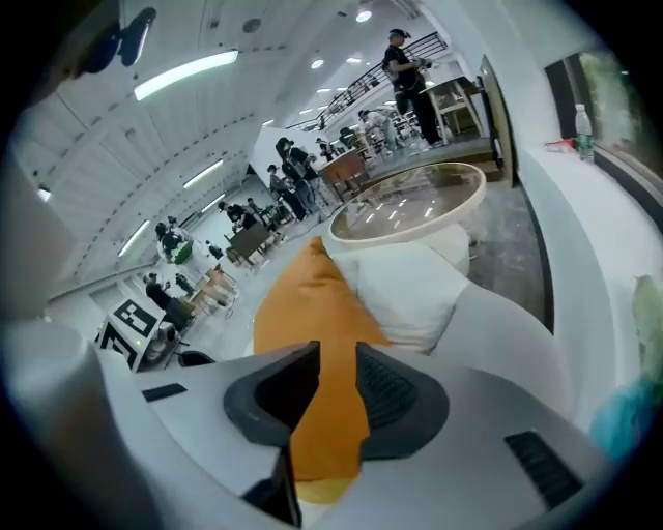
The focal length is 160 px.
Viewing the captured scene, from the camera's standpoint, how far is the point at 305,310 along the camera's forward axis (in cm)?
29.1

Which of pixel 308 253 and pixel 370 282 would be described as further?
pixel 308 253

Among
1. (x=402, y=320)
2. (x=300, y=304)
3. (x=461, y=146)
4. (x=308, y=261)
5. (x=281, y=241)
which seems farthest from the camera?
(x=281, y=241)

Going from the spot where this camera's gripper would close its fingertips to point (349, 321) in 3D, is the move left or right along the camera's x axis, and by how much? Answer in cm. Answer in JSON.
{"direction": "right", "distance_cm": 2.9}

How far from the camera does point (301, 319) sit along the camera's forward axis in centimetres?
28.5

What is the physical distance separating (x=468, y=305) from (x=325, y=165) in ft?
9.46

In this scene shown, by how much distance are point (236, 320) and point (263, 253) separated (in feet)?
7.08

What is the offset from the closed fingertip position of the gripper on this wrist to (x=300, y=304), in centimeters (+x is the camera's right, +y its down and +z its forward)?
(-6.3, 2.4, 19.7)

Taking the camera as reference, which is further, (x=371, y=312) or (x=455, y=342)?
(x=371, y=312)

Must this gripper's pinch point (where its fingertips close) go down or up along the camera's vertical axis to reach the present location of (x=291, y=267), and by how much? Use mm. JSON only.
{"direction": "up", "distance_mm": 50}

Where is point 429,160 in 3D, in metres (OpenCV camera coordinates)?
(1.131, -1.280, 1.513)

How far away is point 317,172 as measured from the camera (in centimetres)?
231.7

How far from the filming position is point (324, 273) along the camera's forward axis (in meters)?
0.34

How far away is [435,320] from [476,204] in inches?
11.58

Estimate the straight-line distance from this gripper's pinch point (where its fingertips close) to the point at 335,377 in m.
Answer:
0.14

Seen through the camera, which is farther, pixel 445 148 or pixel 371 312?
pixel 445 148

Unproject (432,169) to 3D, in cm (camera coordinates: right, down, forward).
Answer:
(43.4, -43.8, 57.0)

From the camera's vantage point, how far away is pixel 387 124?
108.54 inches

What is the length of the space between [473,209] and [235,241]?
12.136ft

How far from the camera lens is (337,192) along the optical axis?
2789 millimetres

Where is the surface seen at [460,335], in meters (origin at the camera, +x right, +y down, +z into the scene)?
(0.179, 0.100, 0.179)

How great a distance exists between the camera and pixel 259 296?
5.724ft

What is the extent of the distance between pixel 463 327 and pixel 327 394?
0.22 m

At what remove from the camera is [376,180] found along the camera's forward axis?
2115mm

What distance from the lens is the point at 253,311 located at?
1554mm

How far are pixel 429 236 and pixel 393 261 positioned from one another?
100mm

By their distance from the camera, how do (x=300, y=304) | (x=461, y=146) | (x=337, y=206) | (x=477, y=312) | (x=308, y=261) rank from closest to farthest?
(x=477, y=312) < (x=300, y=304) < (x=308, y=261) < (x=461, y=146) < (x=337, y=206)
